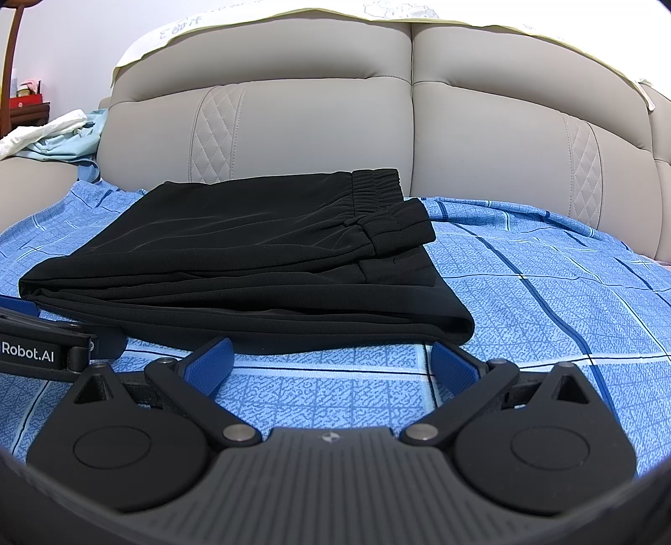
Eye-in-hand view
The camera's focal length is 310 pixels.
Question: So how far away from us is point (407, 138) in this picture, in inches? Tell me briefly.
Answer: About 18.1 inches from the camera.

Question: State how much farther from the camera point (501, 181) is than point (276, 334). In inches, please. Tell me briefly.
Answer: 11.4 inches farther.

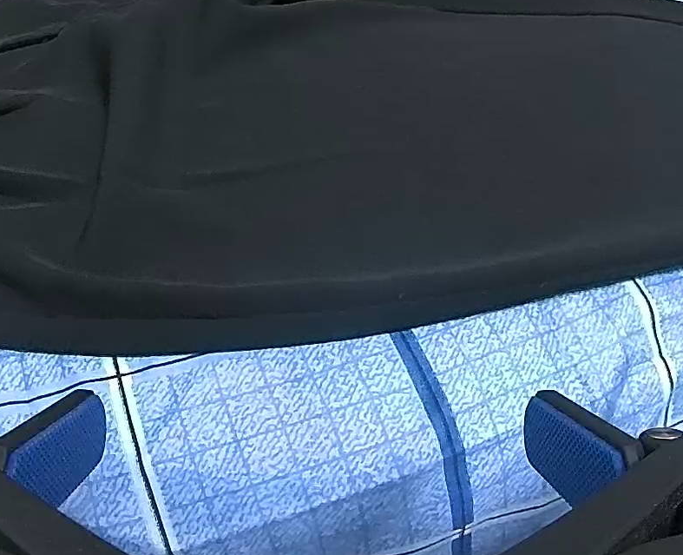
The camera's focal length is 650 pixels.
Question: So how far away from us is point (629, 475) in this picture, in inches? Tell me briefly.
Answer: About 3.3 inches from the camera.

